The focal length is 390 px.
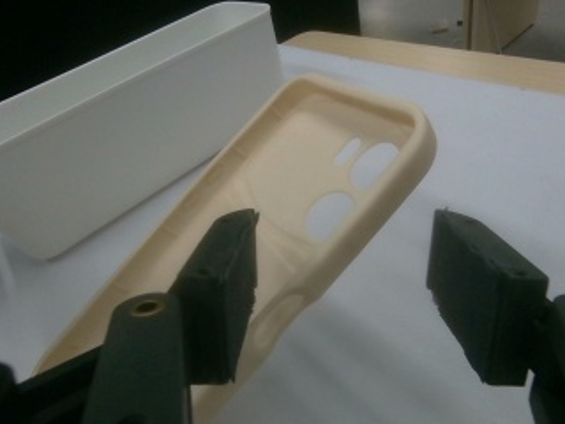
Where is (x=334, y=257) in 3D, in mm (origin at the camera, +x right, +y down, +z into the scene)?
(15, 13, 109)

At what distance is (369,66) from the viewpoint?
41.9cm

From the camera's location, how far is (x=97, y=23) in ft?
2.564

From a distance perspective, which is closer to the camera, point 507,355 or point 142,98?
point 507,355

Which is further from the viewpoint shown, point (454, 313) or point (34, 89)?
point (34, 89)

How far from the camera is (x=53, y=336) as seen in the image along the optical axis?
0.254 meters

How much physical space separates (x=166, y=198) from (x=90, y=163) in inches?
2.53

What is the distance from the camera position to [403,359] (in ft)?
0.588

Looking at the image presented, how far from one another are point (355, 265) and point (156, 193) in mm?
198

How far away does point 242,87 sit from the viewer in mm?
341

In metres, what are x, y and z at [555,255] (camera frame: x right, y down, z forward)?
(0.145, 0.023, 0.194)

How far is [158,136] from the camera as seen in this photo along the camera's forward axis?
1.027 ft

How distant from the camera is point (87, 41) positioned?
30.76 inches

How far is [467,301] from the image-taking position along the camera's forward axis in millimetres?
77

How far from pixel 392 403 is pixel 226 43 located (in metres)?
0.281

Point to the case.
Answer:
(315, 149)

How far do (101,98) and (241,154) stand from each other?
152 millimetres

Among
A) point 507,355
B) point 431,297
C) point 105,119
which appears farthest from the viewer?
point 105,119
